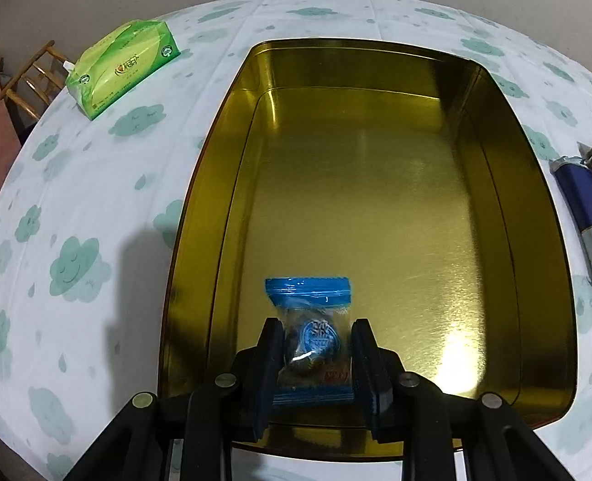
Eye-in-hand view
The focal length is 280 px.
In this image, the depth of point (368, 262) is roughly 149 mm.
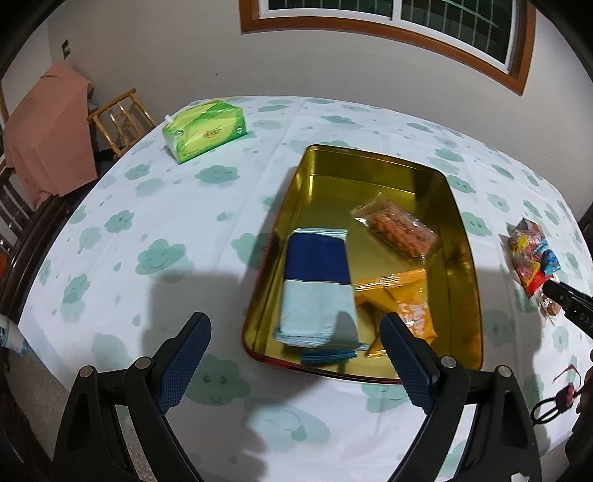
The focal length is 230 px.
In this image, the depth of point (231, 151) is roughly 339 mm.
